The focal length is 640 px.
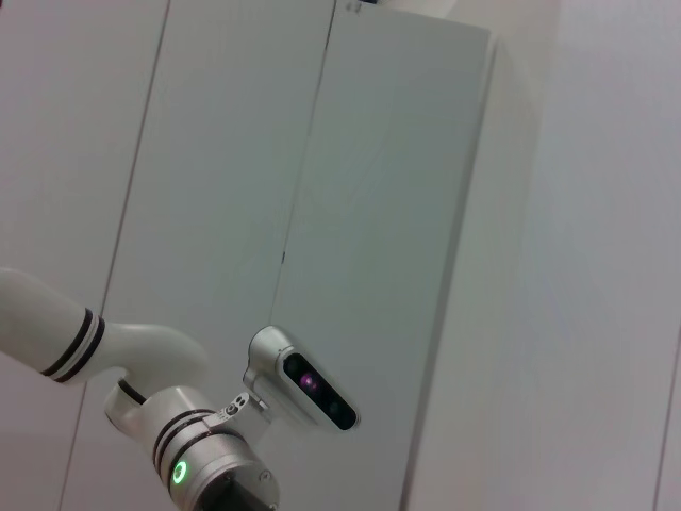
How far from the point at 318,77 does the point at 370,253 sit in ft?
1.034

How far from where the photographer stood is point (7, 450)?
1.088 m

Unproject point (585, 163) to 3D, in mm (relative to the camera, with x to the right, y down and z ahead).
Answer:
(270, -109, 736)

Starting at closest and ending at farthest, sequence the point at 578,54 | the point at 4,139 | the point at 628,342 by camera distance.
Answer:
1. the point at 628,342
2. the point at 578,54
3. the point at 4,139

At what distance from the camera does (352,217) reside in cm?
110.5

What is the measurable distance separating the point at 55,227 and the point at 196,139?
0.264 m

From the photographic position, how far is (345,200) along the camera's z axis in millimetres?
1104

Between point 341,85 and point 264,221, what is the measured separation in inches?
10.60

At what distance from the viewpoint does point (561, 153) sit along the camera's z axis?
79.9 centimetres

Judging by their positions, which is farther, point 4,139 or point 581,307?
point 4,139

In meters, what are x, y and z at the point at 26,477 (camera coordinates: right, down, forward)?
(-0.540, 0.367, 1.091)

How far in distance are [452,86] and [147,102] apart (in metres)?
0.519

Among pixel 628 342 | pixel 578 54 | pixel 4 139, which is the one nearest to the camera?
pixel 628 342

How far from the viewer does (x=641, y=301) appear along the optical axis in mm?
595

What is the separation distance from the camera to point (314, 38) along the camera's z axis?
1104 millimetres

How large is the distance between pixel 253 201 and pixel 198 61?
24.9cm

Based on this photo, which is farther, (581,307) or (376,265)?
(376,265)

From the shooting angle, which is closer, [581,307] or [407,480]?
[581,307]

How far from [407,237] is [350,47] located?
1.121ft

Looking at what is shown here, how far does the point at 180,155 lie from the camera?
3.516ft

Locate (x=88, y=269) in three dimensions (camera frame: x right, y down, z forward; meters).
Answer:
(-0.418, 0.018, 1.048)

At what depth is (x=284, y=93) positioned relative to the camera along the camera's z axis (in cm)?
109.6

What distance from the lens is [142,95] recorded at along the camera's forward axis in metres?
1.064
